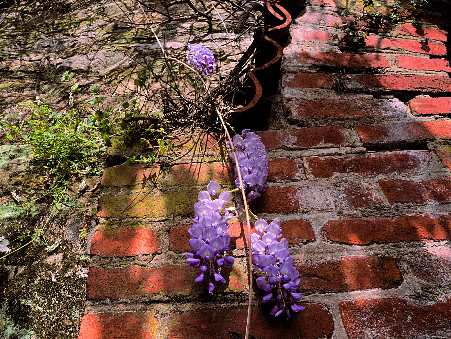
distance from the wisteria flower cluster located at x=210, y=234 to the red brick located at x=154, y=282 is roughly 10.8 centimetres
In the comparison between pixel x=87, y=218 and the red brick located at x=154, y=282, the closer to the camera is the red brick located at x=154, y=282.
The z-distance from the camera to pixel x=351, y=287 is 43.4 centimetres.
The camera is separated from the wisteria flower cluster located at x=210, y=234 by 42.5 centimetres.
